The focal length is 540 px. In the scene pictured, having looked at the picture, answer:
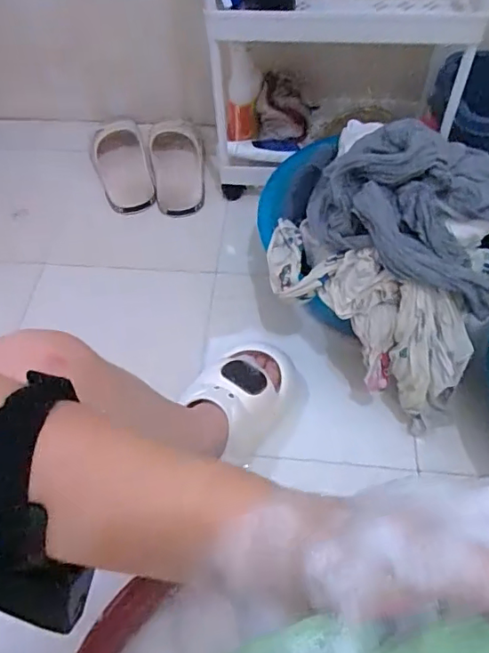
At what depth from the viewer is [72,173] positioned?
3.310 feet

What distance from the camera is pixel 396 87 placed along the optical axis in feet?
3.03

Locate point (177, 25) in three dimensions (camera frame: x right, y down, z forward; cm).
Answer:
(-12.8, -57.6, 98.4)

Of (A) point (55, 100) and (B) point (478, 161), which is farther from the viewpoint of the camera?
(A) point (55, 100)

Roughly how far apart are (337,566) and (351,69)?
90.0 cm

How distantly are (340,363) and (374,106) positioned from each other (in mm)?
501

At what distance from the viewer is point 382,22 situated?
2.265ft

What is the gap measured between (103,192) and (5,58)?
41.1 centimetres

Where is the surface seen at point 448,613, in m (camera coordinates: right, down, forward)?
(0.061, 0.085, 0.169)

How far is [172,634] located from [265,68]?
0.83 m

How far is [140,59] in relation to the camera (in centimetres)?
109.8

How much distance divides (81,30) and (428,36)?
0.67m

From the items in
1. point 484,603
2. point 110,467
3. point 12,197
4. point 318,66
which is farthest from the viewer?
point 12,197

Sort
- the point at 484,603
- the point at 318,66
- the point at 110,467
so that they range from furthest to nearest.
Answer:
the point at 318,66, the point at 110,467, the point at 484,603

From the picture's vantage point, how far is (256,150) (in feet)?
2.97

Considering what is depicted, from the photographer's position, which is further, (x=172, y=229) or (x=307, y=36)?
(x=172, y=229)

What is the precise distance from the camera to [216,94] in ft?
2.68

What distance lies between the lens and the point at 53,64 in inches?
43.35

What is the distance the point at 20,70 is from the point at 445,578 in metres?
1.26

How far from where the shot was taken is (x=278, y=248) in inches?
28.07

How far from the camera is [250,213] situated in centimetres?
92.7

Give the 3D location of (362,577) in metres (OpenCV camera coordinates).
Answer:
(0.037, 0.079, 0.180)
